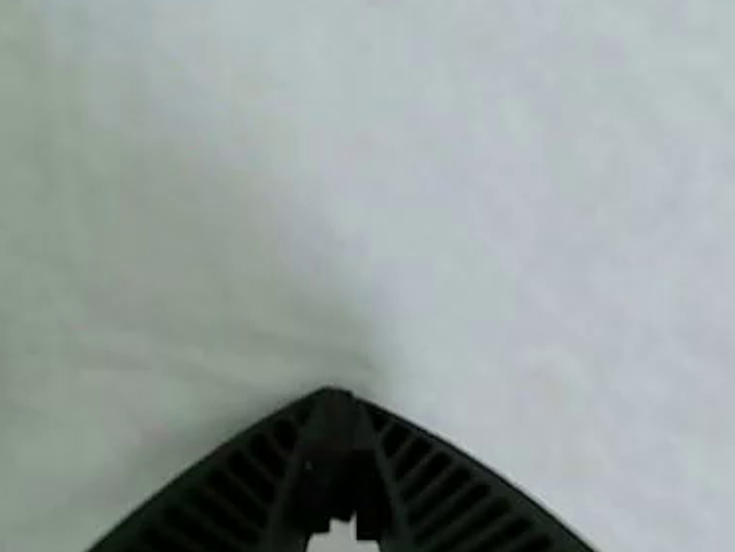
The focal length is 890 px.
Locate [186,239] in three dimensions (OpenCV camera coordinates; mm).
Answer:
(-24, -5, 120)

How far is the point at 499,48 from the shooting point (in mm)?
112

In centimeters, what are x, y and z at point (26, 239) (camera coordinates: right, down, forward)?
(-4.5, -0.5, 12.1)

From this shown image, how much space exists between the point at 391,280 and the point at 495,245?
0.049 feet

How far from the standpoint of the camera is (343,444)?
0.114m

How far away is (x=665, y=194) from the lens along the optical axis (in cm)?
11.6

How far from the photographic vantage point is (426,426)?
0.126m

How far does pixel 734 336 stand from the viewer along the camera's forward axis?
12.1 cm

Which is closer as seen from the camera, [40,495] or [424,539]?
[424,539]

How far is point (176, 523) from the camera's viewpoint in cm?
9.7

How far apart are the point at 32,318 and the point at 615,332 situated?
8.0cm

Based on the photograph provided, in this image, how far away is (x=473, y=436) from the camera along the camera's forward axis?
126mm

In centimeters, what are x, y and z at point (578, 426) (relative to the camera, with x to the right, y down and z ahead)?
(3.0, 2.1, 12.5)

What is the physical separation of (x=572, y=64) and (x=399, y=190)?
2.7cm

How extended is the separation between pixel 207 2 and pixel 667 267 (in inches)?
2.68

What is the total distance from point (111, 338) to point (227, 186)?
0.089 feet

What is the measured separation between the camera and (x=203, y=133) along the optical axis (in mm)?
116

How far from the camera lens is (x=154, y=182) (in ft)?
0.388
